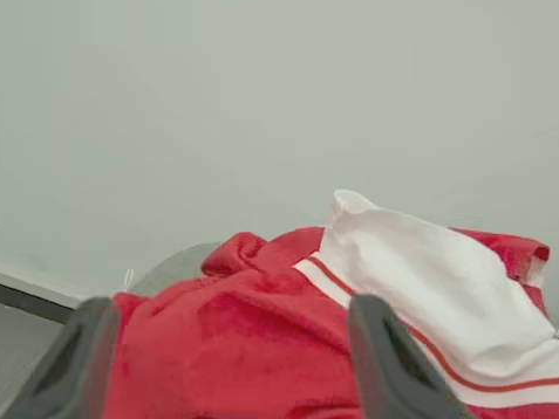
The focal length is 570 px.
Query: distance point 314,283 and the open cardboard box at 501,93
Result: open cardboard box not found
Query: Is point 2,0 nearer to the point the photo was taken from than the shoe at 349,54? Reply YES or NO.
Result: not found
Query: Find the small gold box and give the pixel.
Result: no small gold box visible
